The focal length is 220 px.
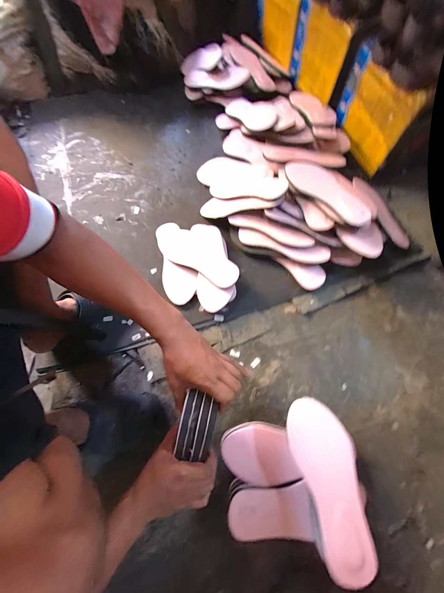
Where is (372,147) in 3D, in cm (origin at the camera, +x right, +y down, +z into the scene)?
(44.5, -44.1, 64.6)

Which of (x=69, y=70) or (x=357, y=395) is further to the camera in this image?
(x=69, y=70)

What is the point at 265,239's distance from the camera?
598mm

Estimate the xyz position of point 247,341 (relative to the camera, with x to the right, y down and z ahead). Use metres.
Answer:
(0.065, 0.114, 0.557)

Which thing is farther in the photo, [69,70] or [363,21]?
[69,70]

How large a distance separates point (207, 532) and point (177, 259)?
1.968 ft

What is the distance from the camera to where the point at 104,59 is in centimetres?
83.7

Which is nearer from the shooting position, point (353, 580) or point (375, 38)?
point (353, 580)

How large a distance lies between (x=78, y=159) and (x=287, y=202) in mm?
770

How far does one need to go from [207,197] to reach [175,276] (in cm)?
29.9

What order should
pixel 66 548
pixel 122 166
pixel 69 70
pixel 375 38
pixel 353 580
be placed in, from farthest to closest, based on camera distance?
pixel 69 70 > pixel 122 166 > pixel 375 38 > pixel 353 580 > pixel 66 548

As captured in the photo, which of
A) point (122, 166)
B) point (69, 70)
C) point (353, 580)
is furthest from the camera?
point (69, 70)

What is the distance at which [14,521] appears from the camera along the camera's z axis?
165 millimetres

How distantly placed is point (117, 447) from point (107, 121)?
3.617 feet

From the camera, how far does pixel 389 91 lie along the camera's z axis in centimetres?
55.4

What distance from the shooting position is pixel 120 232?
0.669m

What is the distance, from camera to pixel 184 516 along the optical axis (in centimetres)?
44.8

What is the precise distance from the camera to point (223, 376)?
0.320 metres

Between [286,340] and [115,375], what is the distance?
43.9cm

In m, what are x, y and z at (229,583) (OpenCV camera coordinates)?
(0.014, 0.538, 0.410)

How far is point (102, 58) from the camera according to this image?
834 millimetres

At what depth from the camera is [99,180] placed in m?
0.751

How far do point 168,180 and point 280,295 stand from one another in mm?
532
